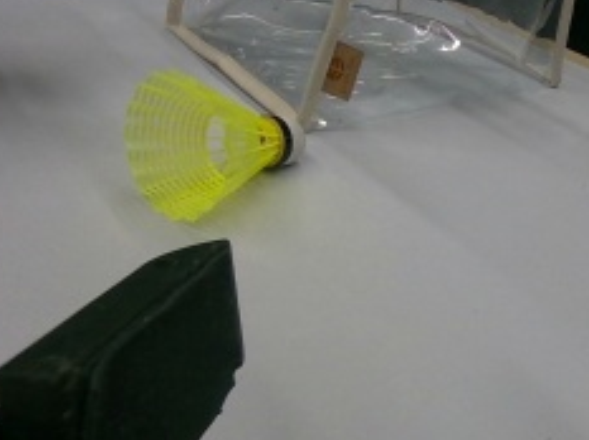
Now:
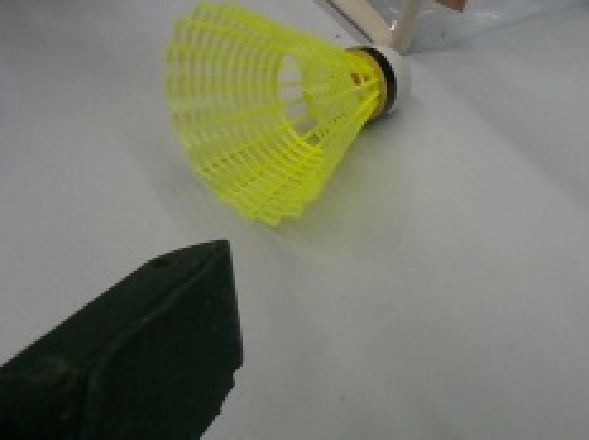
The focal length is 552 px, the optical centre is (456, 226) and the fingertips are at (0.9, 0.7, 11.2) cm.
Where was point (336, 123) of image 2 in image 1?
[247, 166]
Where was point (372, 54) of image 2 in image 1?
[275, 119]
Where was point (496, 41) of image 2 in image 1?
[380, 125]
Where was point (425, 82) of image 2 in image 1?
[320, 147]
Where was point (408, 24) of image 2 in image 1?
[309, 110]
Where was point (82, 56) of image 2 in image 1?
[59, 130]
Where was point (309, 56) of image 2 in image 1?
[231, 121]
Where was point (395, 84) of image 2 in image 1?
[292, 140]
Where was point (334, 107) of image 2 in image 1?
[247, 157]
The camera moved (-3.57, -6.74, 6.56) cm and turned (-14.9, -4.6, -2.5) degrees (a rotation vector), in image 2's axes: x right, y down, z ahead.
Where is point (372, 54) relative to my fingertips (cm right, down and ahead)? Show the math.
Same point in image 1: (275, 119)
Lens distortion: small
Without the rotation = (275, 119) rotated by (14.9, 4.6, 2.5) degrees = (317, -45)
Shift in y = -45 - 54 = -99 px
Pixels from centre = -45 - 226 = -271 px
Depth = (focal length * move down - pixels from centre * move ahead) / shift = (552 * (-6.74) - (-271) * 6.56) / (-99) = (-3720.48 - (-1777.76)) / (-99) = -1942.72 / (-99) = 19.6 cm
Right of the camera = (x - centre x) * depth / focal length = (372 - 456) * 19.6 / 552 = -3.0 cm
Down from the camera = (y - centre y) * depth / focal length = (54 - 226) * 19.6 / 552 = -6.1 cm
Offset = (right, down, depth) - fingertips = (-3.0, -6.1, 19.6) - (0.9, 0.7, 11.2) = (-3.9, -6.8, 8.4) cm
Between the fingers? no
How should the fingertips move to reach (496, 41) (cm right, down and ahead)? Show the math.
Same point in image 1: (380, 125)
Lens distortion: small
Without the rotation = (380, 125) rotated by (14.9, 4.6, 2.5) degrees = (428, -36)
Shift in y = -36 - 41 = -77 px
Pixels from centre = -36 - 226 = -262 px
Depth = (focal length * move down - pixels from centre * move ahead) / shift = (552 * (-6.74) - (-262) * 6.56) / (-77) = (-3720.48 - (-1718.72)) / (-77) = -2001.76 / (-77) = 26.0 cm
Right of the camera = (x - centre x) * depth / focal length = (496 - 456) * 26.0 / 552 = 1.9 cm
Down from the camera = (y - centre y) * depth / focal length = (41 - 226) * 26.0 / 552 = -8.7 cm
Offset = (right, down, depth) - fingertips = (1.9, -8.7, 26.0) - (0.9, 0.7, 11.2) = (1.0, -9.4, 14.8) cm
Between the fingers? no
